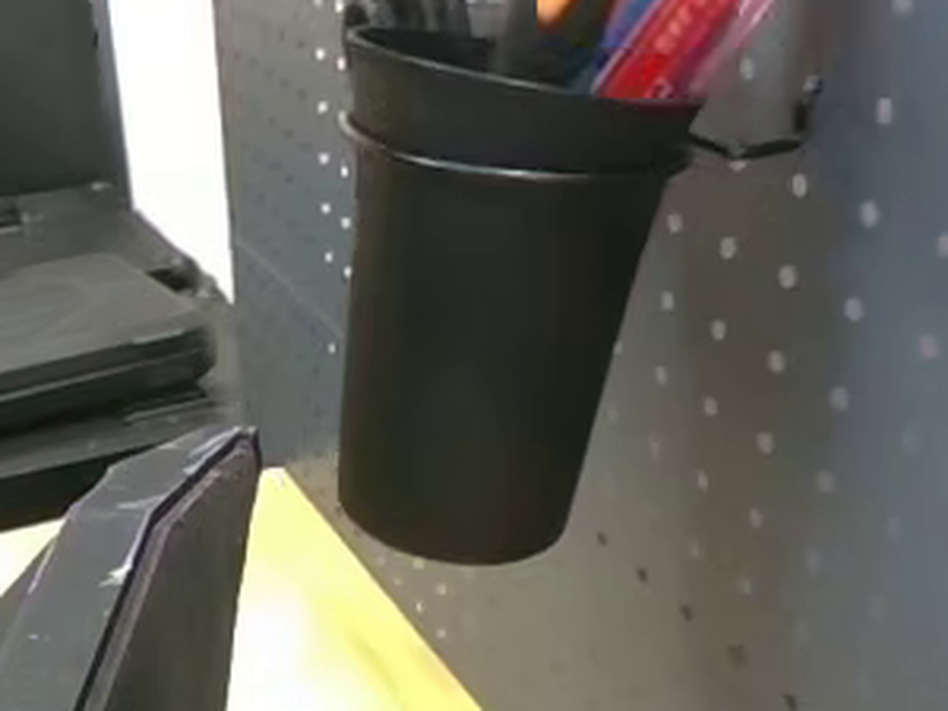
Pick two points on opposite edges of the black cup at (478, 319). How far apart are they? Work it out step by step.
Actual span ≈ 6.4 cm
Endpoints: (350, 297), (615, 343)
Apparent span = √((615 − 350)² + (343 − 297)²) = 269 px
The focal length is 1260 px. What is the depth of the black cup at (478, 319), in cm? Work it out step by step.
Distance from the camera = focal length × actual span / apparent span = 1260 × 6.4 / 269 = 30.0 cm
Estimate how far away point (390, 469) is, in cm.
30.6
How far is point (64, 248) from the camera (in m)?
1.348
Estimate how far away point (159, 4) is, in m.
1.283
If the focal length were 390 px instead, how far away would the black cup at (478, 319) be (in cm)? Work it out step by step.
Distance from the camera = focal length × actual span / apparent span = 390 × 6.4 / 269 = 9.3 cm
